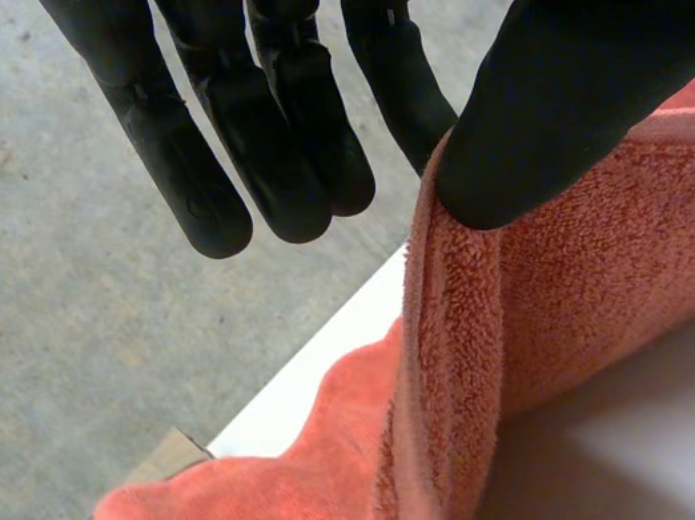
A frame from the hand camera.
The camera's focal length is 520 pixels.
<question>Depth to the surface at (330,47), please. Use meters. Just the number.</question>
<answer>0.684</answer>
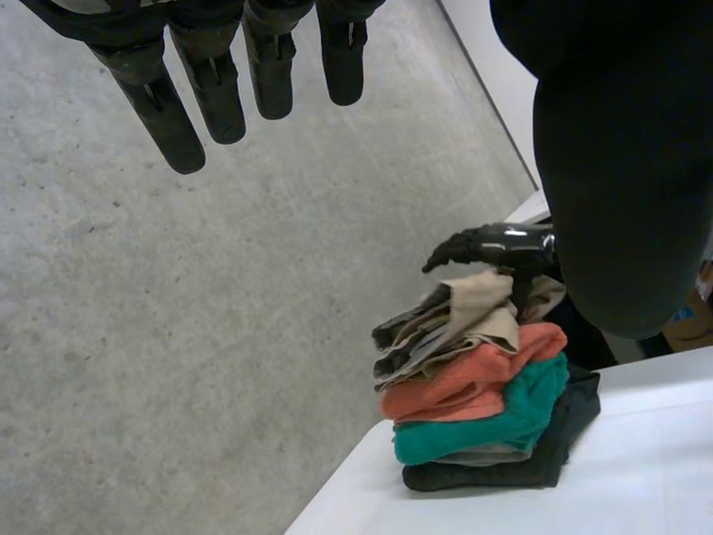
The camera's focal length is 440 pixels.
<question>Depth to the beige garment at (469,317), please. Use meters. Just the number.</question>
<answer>0.503</answer>
